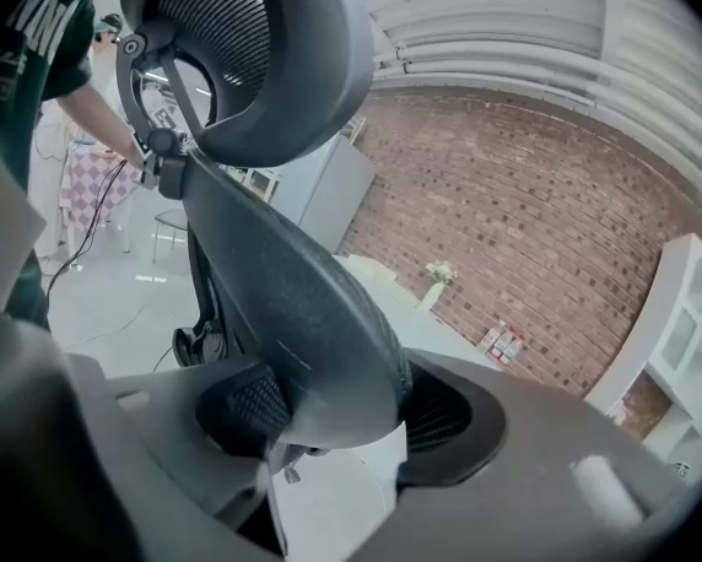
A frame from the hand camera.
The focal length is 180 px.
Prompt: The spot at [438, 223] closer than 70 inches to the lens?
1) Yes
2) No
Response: 1) Yes

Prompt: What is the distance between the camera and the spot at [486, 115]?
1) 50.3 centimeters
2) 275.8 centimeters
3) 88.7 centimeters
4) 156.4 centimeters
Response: 3) 88.7 centimeters

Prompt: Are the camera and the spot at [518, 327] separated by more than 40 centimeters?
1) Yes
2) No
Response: 1) Yes

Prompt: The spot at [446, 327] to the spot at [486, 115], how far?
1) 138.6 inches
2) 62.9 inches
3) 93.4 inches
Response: 2) 62.9 inches

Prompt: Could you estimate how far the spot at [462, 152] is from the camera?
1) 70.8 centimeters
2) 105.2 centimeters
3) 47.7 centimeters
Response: 2) 105.2 centimeters

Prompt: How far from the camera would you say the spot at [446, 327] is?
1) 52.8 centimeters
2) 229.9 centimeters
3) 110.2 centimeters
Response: 3) 110.2 centimeters

